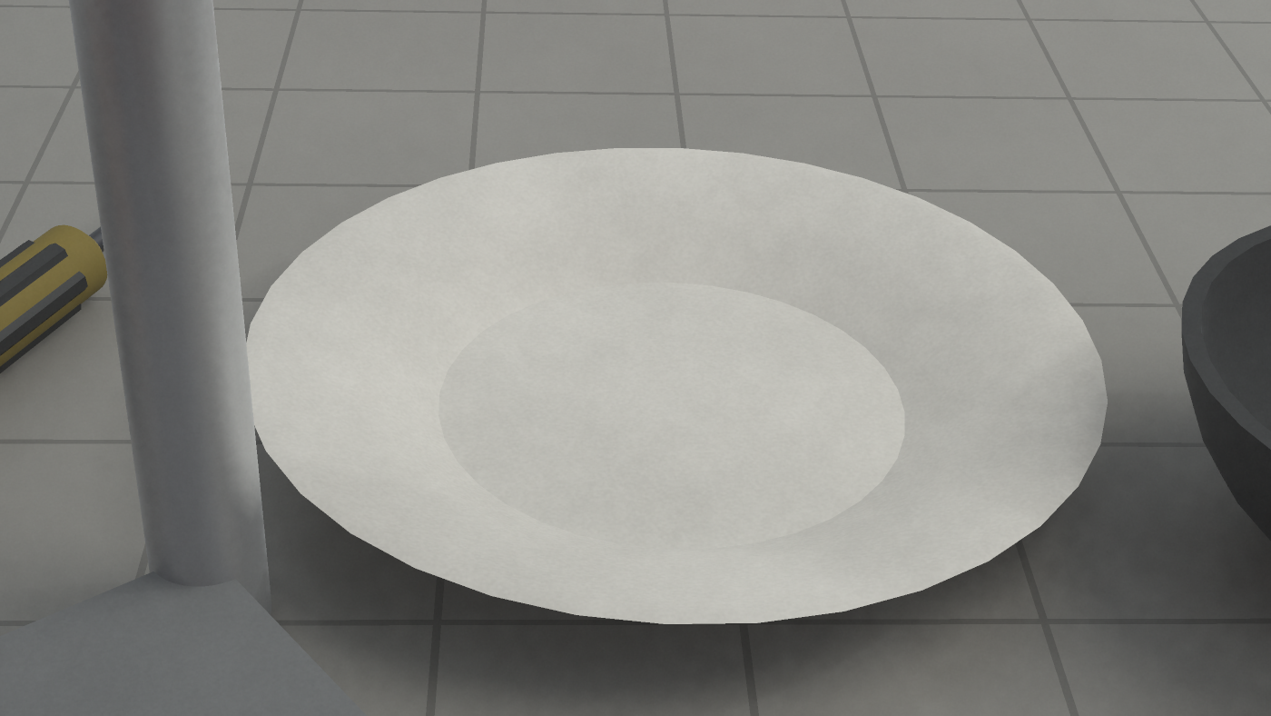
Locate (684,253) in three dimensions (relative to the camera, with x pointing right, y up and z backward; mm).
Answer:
(9, 20, -363)

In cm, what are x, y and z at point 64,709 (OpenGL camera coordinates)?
(-7.5, -4.6, -25.0)

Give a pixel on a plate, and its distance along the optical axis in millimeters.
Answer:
(674,385), 331 millimeters

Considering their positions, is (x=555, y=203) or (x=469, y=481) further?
(x=555, y=203)

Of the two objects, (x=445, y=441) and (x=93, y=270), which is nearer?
(x=445, y=441)

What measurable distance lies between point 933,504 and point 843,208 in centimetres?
8.9

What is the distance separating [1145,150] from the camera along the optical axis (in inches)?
16.60

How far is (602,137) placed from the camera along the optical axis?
0.419 metres

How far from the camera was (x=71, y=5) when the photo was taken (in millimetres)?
228

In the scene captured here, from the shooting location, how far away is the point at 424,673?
275 millimetres

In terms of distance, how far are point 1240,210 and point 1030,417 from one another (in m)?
0.116

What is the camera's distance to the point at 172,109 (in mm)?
232

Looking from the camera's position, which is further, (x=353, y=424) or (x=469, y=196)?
(x=469, y=196)

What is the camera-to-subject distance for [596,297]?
35.5cm

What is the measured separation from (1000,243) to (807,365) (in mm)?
45

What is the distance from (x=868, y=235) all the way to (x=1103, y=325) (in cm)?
4.7

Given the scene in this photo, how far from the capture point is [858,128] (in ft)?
1.399

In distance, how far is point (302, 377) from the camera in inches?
12.29
